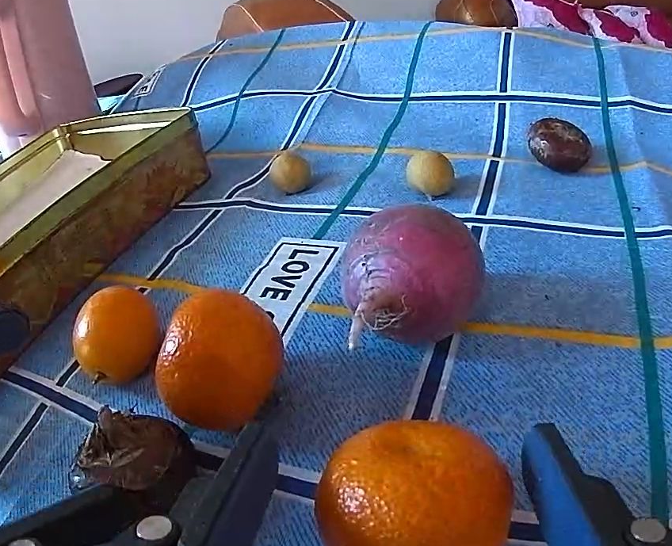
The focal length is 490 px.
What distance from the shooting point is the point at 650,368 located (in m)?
0.15

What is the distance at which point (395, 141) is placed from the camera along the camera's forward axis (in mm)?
330

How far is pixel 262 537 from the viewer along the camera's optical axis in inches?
4.95

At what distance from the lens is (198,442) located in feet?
0.52

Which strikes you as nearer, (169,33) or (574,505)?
(574,505)

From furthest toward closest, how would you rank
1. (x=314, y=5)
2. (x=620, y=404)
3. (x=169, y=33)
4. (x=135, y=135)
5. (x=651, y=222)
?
1. (x=169, y=33)
2. (x=314, y=5)
3. (x=135, y=135)
4. (x=651, y=222)
5. (x=620, y=404)

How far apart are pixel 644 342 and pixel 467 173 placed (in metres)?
0.16

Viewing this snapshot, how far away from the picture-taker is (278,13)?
1.31m

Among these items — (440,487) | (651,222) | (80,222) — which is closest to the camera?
(440,487)

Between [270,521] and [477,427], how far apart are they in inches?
2.80

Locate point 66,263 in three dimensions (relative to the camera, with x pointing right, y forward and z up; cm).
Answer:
(-15.1, 24.2, 0.7)

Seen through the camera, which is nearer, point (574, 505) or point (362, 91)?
point (574, 505)

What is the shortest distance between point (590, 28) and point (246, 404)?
2.64 m

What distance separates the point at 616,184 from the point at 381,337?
0.18 meters

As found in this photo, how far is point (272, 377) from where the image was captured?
15.1 cm

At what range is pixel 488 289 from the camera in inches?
7.72

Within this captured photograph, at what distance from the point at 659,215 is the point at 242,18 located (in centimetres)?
149.0

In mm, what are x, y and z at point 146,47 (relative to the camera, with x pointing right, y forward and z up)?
(-1014, 2213, 1172)

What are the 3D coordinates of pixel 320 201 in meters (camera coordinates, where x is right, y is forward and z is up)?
(-0.009, 0.283, 0.042)

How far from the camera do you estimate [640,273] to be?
0.19 meters

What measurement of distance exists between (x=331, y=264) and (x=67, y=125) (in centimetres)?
33.2

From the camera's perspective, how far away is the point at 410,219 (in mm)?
162

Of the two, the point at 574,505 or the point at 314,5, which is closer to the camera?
the point at 574,505
